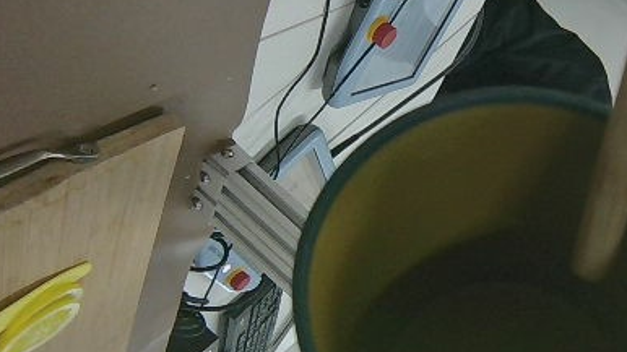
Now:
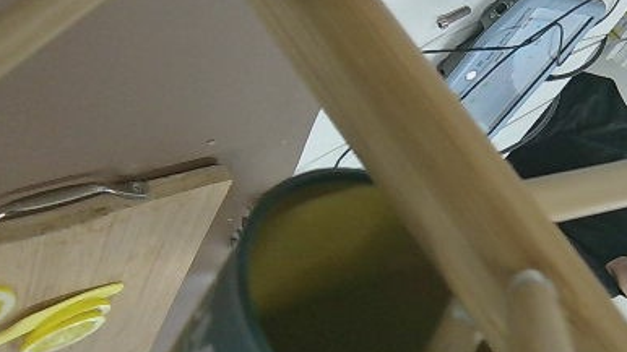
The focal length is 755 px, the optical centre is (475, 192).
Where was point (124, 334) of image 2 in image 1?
[100, 322]
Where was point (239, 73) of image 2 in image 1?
[171, 1]
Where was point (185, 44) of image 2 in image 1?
out of view
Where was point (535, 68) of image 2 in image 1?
out of view
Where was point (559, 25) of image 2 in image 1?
out of view
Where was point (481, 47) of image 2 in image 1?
out of view
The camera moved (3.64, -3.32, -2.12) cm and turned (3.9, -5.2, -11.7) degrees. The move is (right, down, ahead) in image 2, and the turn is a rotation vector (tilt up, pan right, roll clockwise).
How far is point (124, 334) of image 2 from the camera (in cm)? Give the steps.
In image 1: (100, 322)
Lens distortion: small
Without the rotation = (100, 322) rotated by (-3.9, 5.2, 11.7) degrees = (155, 299)
Disparity in y = 299 − 334 = -35 px
Pixels from centre = 299 − 192 = 107 px
Depth = (focal length × move down − pixels from centre × move ahead) ÷ disparity = (755 × (-3.32) − 107 × (-2.12)) ÷ (-35) = (-2506.6 − (-226.84)) ÷ (-35) = -2279.76 ÷ (-35) = 65.1 cm
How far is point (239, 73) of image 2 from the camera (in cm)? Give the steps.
In image 1: (171, 1)
Lens distortion: small
Without the rotation = (171, 1) rotated by (-3.9, 5.2, 11.7) degrees = (289, 11)
Disparity in y = 11 − 73 = -62 px
Pixels from centre = 11 − 192 = -181 px
Depth = (focal length × move down − pixels from centre × move ahead) ÷ disparity = (755 × (-3.32) − (-181) × (-2.12)) ÷ (-62) = (-2506.6 − 383.72) ÷ (-62) = -2890.32 ÷ (-62) = 46.6 cm
